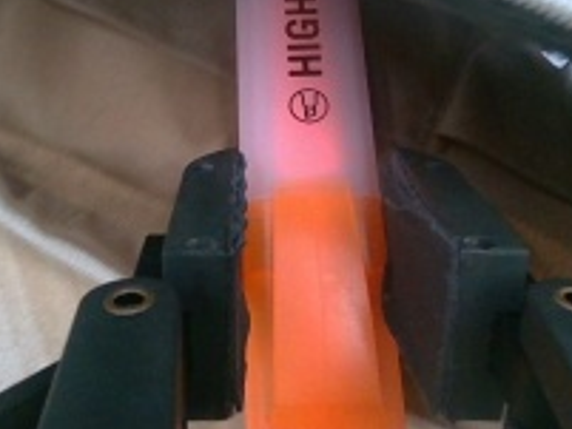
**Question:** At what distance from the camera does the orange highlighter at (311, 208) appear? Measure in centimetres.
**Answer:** 9.0 centimetres

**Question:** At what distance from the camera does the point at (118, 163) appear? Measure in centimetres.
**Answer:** 12.6 centimetres

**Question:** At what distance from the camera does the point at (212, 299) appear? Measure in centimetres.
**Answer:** 7.3 centimetres

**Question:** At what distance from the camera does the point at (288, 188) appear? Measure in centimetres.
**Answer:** 9.1 centimetres

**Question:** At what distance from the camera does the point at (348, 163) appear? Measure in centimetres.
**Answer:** 9.3 centimetres

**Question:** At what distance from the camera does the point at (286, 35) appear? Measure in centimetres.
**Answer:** 10.4 centimetres

